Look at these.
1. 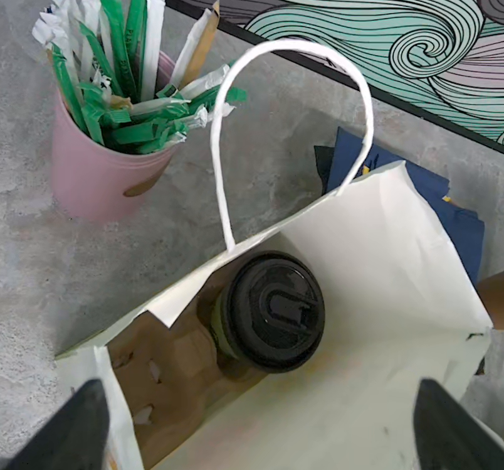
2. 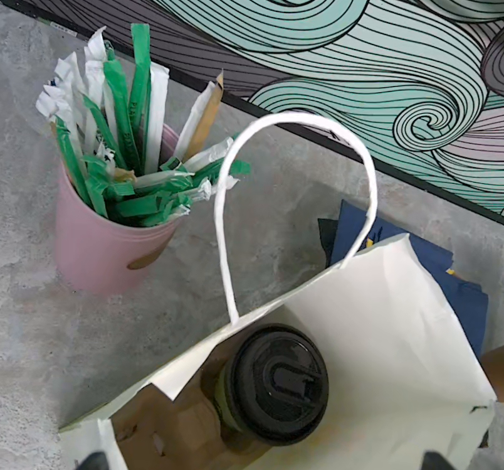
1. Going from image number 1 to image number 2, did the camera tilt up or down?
up
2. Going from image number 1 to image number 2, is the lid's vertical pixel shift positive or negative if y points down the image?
positive
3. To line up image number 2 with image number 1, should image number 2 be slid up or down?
up
